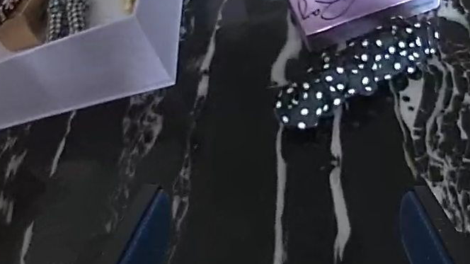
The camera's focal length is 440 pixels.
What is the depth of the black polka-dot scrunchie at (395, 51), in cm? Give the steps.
Actual size ≈ 2.9 cm
Opposite edges: (344, 46), (369, 95)
Size in the image = √((369 - 344)² + (95 - 46)²) = 55 px
Distance from the camera = focal length × actual size / size in the image = 440 × 2.9 / 55 = 23.2 cm
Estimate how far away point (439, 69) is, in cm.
23.6
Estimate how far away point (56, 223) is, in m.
0.222
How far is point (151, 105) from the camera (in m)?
0.266
